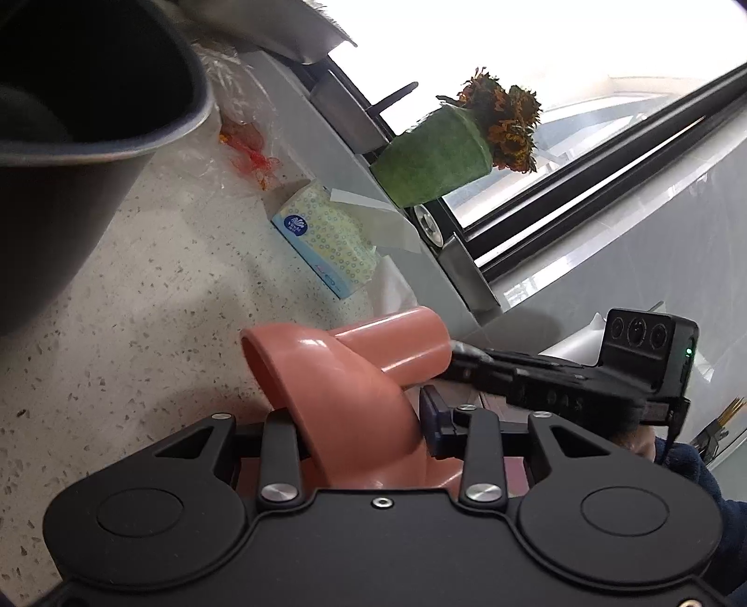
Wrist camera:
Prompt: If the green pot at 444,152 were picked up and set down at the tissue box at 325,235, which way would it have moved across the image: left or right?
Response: Left

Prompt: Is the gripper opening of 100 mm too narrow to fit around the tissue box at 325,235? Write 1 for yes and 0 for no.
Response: 0

